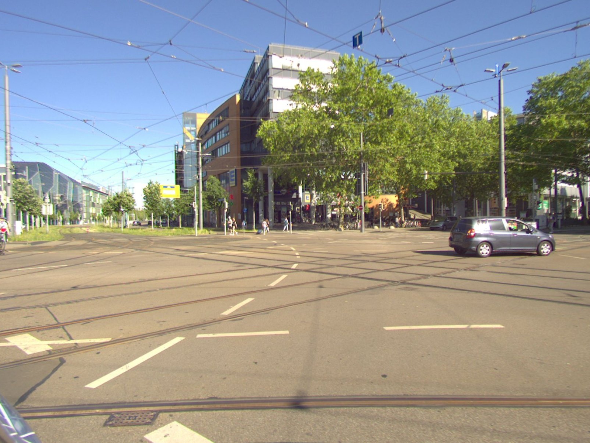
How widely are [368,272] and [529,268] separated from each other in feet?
16.8

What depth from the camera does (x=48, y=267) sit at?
1232 cm

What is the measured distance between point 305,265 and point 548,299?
7274 millimetres

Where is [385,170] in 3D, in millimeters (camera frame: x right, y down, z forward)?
(10307, -5654, 42097)

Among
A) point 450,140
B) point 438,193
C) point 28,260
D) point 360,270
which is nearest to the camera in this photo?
point 360,270

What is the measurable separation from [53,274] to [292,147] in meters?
36.8

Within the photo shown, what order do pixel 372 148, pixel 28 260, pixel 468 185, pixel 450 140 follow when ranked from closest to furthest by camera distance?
pixel 28 260
pixel 372 148
pixel 450 140
pixel 468 185

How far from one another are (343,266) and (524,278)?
510cm

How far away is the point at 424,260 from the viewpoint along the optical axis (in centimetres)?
1407

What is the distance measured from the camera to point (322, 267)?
12135mm

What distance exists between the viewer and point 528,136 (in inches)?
1805

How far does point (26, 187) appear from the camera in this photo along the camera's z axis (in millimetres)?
38671

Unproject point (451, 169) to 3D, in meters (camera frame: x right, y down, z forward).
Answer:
(21.60, -6.99, 51.01)

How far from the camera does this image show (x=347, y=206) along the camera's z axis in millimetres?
43606

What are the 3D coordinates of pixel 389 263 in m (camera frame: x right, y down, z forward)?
(3.33, 1.45, 13.02)

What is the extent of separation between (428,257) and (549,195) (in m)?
33.3

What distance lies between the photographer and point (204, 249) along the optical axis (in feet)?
66.1

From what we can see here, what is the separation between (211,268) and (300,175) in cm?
3268

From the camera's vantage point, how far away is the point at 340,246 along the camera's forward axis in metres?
21.8

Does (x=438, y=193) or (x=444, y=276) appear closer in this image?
(x=444, y=276)

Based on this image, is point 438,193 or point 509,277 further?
point 438,193

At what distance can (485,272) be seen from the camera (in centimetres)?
1060

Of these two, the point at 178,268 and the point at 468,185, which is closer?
the point at 178,268
